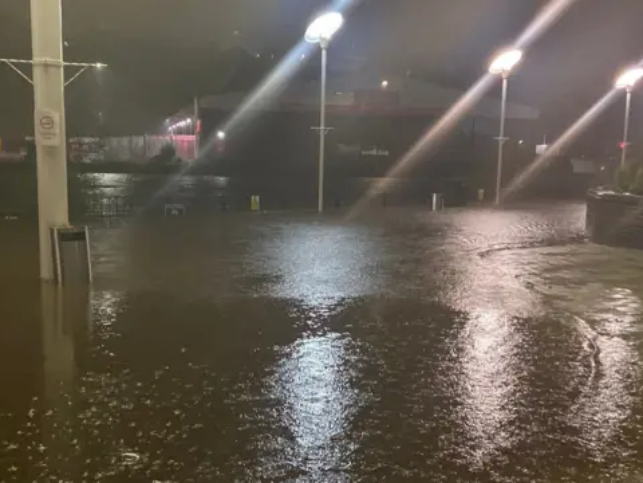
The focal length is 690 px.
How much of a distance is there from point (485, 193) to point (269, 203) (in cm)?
1025

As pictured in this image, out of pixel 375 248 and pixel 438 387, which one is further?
pixel 375 248

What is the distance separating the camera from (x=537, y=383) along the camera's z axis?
223 inches

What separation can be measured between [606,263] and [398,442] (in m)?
8.63

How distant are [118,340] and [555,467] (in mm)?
4190

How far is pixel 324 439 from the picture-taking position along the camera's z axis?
444cm

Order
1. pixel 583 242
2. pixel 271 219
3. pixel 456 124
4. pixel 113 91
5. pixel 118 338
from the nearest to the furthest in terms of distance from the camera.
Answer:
1. pixel 118 338
2. pixel 583 242
3. pixel 271 219
4. pixel 113 91
5. pixel 456 124

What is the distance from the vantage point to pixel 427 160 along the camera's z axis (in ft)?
121

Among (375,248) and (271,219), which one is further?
(271,219)

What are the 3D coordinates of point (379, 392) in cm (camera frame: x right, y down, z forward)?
(45, 117, 534)

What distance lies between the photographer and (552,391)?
17.9 ft

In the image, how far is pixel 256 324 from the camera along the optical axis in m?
7.34

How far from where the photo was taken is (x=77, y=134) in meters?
28.2

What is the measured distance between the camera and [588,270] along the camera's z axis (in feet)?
36.4

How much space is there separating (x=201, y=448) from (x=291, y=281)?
18.1ft

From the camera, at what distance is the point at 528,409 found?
5.04 metres

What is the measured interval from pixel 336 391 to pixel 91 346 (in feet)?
8.15

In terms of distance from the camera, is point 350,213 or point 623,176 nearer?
point 623,176

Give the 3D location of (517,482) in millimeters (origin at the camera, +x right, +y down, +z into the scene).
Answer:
(1116, 1368, 3934)

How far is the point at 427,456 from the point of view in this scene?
4226 mm

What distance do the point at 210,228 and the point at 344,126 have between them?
2349 cm

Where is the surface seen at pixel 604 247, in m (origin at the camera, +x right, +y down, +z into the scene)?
(5.69, 0.12, 13.91)

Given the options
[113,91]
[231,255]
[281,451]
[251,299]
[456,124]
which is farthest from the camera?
[456,124]
